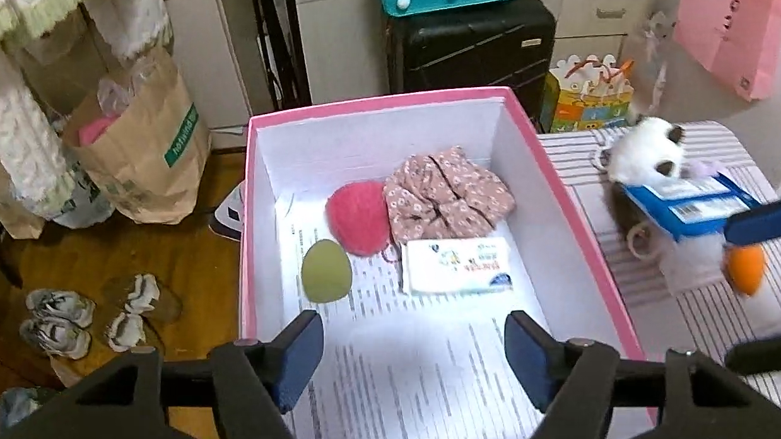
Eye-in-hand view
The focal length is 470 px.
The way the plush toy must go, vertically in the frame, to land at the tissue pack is down.
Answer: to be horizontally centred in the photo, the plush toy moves left.
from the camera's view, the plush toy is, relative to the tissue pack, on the right.
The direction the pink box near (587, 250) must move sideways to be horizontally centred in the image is left.
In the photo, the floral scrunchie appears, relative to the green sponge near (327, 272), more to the right.
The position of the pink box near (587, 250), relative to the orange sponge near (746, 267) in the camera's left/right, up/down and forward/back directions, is 20 cm to the left, 3 cm up and 7 cm back.
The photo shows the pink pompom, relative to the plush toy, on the left.
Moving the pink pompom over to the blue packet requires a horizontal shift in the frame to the right.
